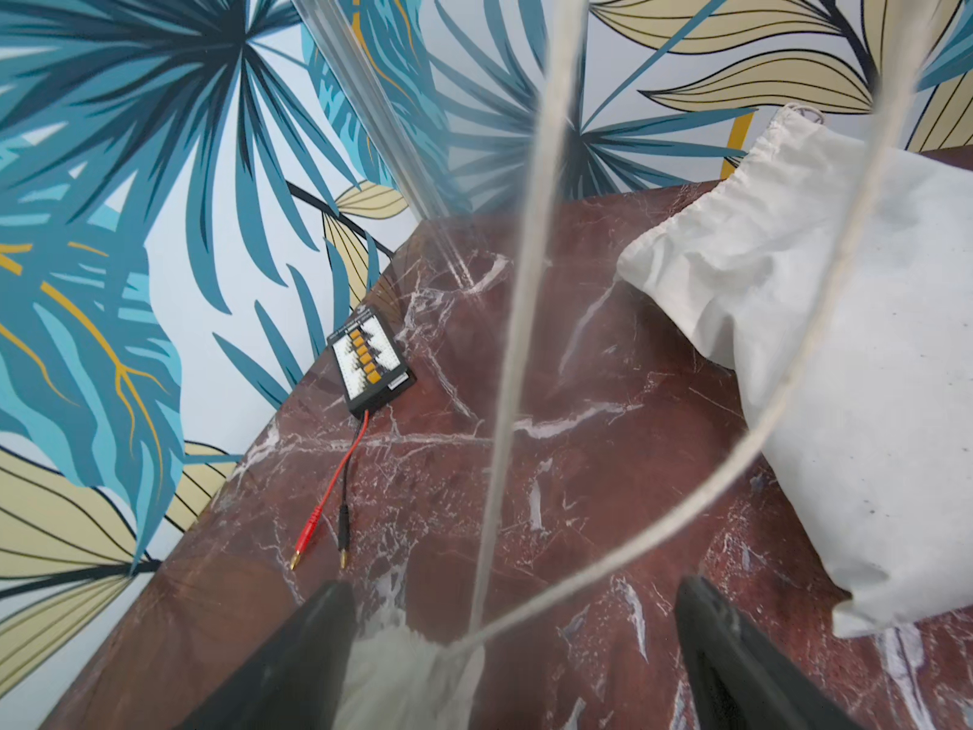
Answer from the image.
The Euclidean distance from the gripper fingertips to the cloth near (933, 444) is 18 cm.
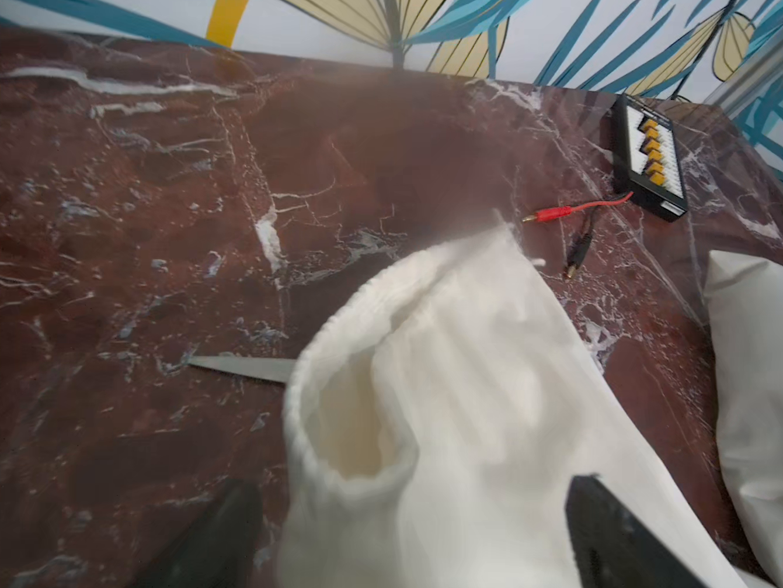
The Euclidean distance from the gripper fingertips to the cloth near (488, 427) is 7 cm.
